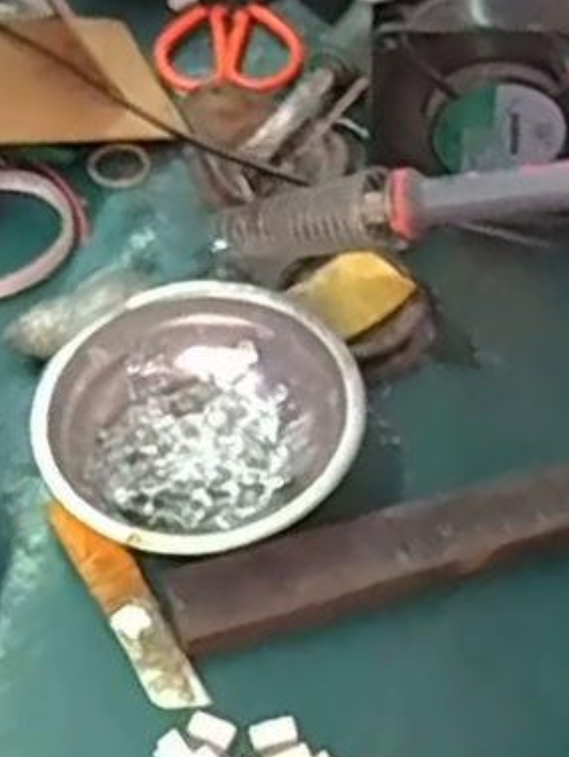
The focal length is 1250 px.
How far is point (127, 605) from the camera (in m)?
0.466
